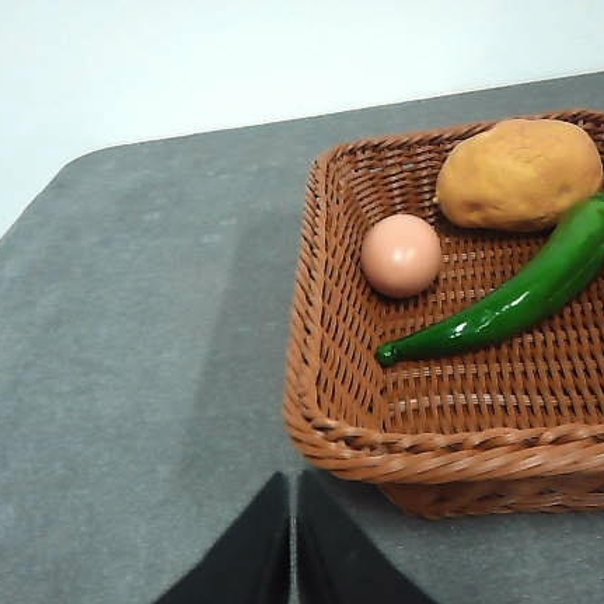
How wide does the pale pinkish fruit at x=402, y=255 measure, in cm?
Approximately 4.0 cm

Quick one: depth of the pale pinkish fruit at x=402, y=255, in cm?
Approximately 33.0 cm

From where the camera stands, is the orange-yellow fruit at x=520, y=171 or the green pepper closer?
The green pepper

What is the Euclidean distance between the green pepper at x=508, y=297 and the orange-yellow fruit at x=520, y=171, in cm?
Approximately 9.2 cm

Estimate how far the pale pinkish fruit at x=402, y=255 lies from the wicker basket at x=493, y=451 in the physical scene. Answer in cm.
Approximately 15.6 cm

